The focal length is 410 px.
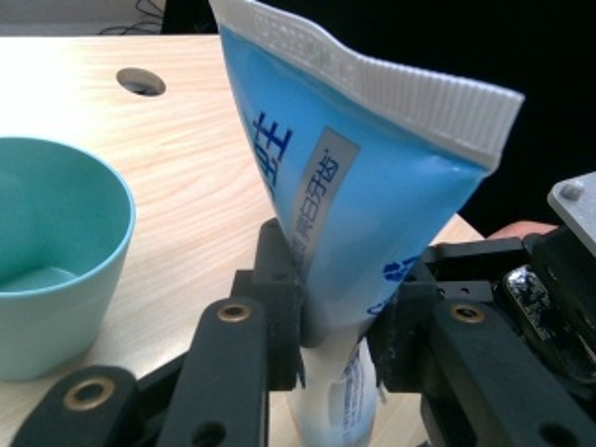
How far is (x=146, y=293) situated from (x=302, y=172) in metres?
0.224

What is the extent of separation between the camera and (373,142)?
6.7 cm

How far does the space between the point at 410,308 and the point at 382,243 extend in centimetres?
1.8

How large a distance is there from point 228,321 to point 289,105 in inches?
1.66

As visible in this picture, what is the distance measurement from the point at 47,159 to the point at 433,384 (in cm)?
20.0

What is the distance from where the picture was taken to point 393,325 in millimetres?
81

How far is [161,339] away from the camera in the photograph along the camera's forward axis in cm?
25.4

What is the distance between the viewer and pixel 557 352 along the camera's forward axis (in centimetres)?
15.1

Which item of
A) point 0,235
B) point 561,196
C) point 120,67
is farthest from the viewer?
point 120,67

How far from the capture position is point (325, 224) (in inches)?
3.04

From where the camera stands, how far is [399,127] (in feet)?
0.209

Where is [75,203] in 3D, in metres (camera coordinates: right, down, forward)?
(-0.118, -0.010, 0.211)

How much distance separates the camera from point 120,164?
33.3 centimetres

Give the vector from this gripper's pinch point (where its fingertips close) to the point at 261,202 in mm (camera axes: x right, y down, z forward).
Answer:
(-41, -28, 265)

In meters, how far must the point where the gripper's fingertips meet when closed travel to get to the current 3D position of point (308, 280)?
0.030

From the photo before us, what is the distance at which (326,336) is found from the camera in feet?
0.287

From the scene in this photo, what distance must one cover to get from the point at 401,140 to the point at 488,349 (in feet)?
0.117

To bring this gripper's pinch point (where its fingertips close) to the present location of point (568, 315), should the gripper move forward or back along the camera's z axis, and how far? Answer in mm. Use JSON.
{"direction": "forward", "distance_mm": 42}

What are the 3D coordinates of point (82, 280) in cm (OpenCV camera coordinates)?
(-8.2, 2.2, 15.1)

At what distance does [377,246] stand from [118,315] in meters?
0.228

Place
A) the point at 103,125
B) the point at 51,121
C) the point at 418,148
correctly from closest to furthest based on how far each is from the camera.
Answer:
the point at 418,148
the point at 51,121
the point at 103,125

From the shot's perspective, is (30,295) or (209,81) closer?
(30,295)

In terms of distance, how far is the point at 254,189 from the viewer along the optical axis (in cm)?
38.6

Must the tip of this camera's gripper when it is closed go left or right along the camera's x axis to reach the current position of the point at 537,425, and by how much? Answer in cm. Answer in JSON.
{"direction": "right", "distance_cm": 2.2}

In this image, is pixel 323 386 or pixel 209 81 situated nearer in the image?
pixel 323 386

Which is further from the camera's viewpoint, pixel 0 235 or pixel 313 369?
pixel 0 235

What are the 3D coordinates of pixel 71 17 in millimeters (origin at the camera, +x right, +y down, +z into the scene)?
(-886, -806, 1551)
